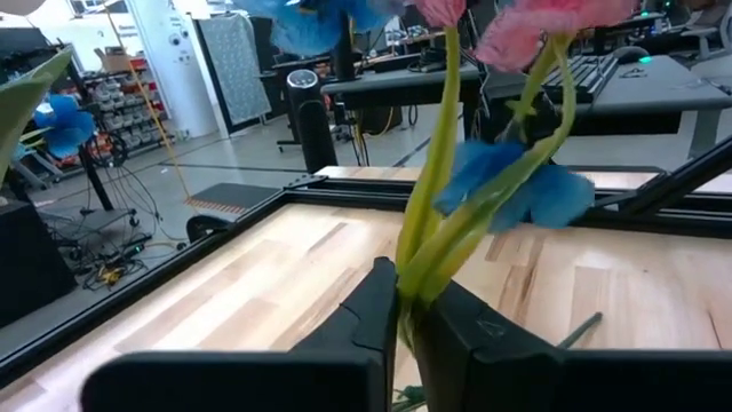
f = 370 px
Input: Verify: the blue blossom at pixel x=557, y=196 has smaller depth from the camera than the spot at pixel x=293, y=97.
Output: Yes.
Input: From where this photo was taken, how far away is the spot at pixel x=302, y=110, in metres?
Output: I'd say 1.419 metres.
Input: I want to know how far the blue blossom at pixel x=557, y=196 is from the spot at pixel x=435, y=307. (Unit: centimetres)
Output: Roughly 3.7 centimetres in a straight line.
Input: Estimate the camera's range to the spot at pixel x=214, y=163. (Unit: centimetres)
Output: About 436.7 centimetres.
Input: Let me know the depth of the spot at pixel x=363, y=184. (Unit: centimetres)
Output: 62.1 centimetres.
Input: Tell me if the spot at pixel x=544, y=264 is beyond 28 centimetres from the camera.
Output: Yes.
